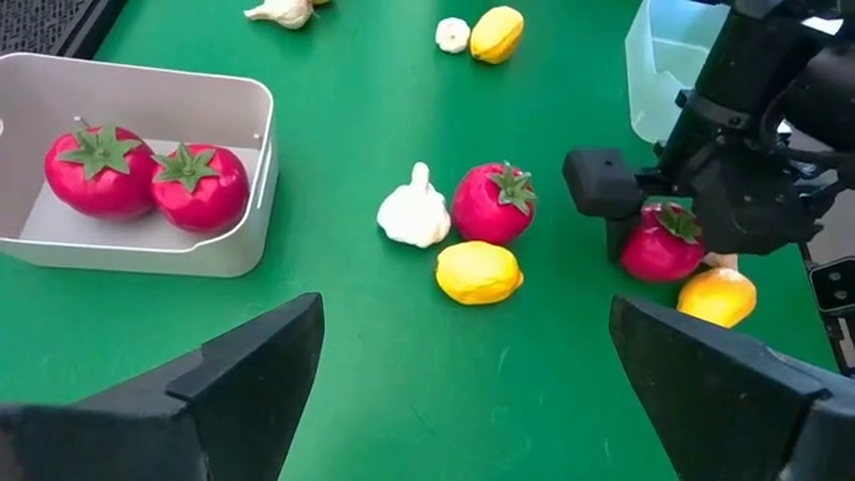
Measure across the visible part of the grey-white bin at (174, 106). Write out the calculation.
True size ≈ 15.1 cm
Opposite edges: (129, 270), (142, 67)
Size in pixels = √((142 − 129)² + (270 − 67)²) = 203 px
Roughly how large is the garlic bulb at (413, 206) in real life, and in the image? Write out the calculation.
True size ≈ 5.7 cm
Opposite edges: (394, 190), (446, 234)
Size in pixels = √((446 − 394)² + (234 − 190)²) = 68 px
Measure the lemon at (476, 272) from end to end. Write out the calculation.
True size ≈ 6.7 cm
Opposite edges: (436, 272), (521, 272)
Size in pixels = 521 − 436 = 85 px
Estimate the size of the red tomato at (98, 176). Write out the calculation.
True size ≈ 6.4 cm
Opposite edges: (96, 217), (102, 128)
Size in pixels = √((102 − 96)² + (217 − 128)²) = 89 px
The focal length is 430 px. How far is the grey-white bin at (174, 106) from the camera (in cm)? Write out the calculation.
Depth = focal length × true size ÷ size in pixels = 430 × 15.1 ÷ 203 = 32.0 cm
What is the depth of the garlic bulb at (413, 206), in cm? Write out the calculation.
Depth = focal length × true size ÷ size in pixels = 430 × 5.7 ÷ 68 = 36.0 cm
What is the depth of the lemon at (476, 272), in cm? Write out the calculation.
Depth = focal length × true size ÷ size in pixels = 430 × 6.7 ÷ 85 = 33.9 cm
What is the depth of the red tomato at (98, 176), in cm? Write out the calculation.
Depth = focal length × true size ÷ size in pixels = 430 × 6.4 ÷ 89 = 30.9 cm
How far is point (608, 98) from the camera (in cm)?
49.6
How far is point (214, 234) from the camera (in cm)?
35.0
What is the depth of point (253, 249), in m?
0.327
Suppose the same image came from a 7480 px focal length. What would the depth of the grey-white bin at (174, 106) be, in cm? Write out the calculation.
Depth = focal length × true size ÷ size in pixels = 7480 × 15.1 ÷ 203 = 556.4 cm
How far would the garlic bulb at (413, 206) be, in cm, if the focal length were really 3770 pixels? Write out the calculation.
Depth = focal length × true size ÷ size in pixels = 3770 × 5.7 ÷ 68 = 316.0 cm
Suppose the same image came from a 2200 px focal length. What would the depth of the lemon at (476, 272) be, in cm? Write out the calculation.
Depth = focal length × true size ÷ size in pixels = 2200 × 6.7 ÷ 85 = 173.4 cm
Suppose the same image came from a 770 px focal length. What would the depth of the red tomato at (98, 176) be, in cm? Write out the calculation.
Depth = focal length × true size ÷ size in pixels = 770 × 6.4 ÷ 89 = 55.4 cm
